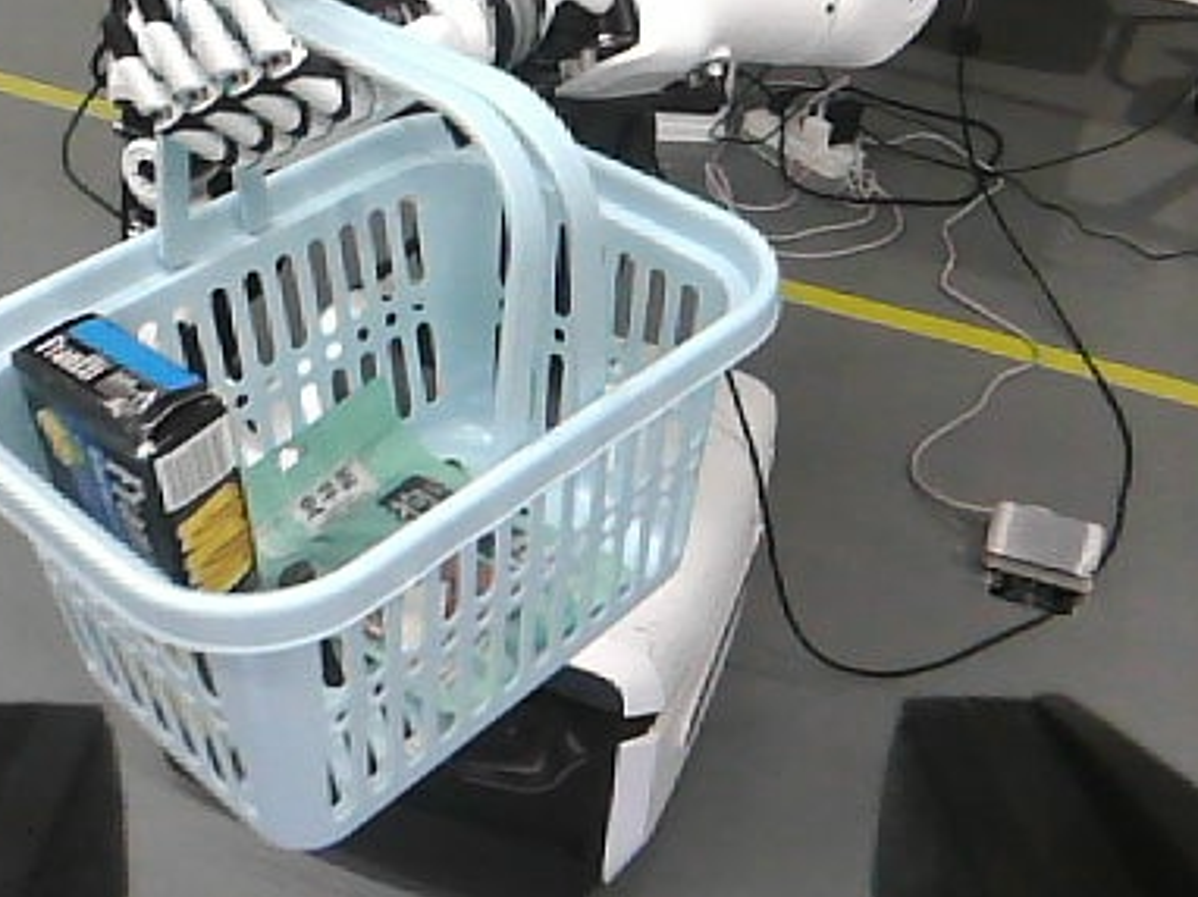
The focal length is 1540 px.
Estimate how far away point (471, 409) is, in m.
0.919
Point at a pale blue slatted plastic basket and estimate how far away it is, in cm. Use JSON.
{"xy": [396, 280], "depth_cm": 74.5}
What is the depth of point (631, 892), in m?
1.361
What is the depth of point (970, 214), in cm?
247.8
